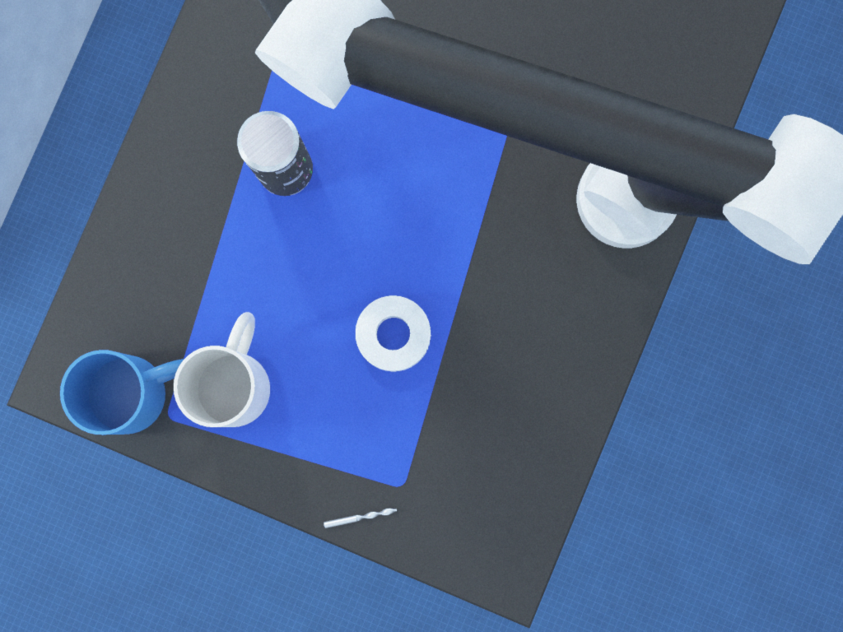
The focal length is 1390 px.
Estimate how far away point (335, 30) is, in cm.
97.9
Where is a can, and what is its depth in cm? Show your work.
Position in the image: (275, 153)
Edge pixels: (249, 167), (301, 140)
Apparent size = sqrt((301 - 249)^2 + (167 - 140)^2) = 59 px
Real size: about 5.0 cm
Distance = focal length * real size / apparent size = 1390 * 5.0 / 59 = 117.8 cm
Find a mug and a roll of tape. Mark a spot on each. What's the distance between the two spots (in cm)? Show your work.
Mug: pixel (114, 392), depth: about 130.5 cm
Roll of tape: pixel (386, 312), depth: about 129.2 cm
Difference across the image: about 26.6 cm
Depth difference = 130.5 - 129.2 = 1.3 cm
Distance = sqrt(difference across the image^2 + depth difference^2) = sqrt(26.6^2 + 1.3^2) = 26.6 cm
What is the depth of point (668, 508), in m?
1.985
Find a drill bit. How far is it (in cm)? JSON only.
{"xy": [357, 518], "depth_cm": 129.3}
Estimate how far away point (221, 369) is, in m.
1.305
